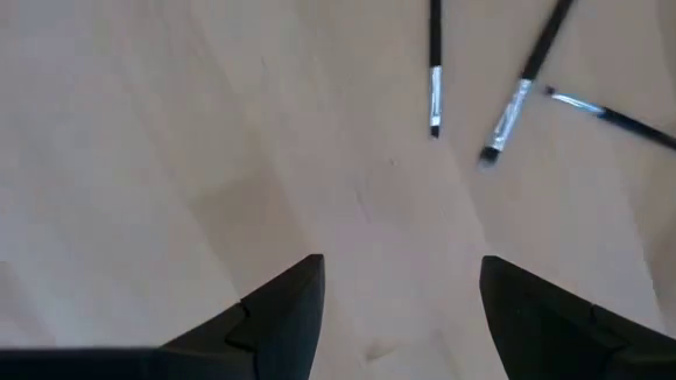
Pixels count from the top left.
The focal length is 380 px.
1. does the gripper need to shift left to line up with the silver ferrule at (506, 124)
No
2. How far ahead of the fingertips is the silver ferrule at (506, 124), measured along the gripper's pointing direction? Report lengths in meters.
About 0.12 m.
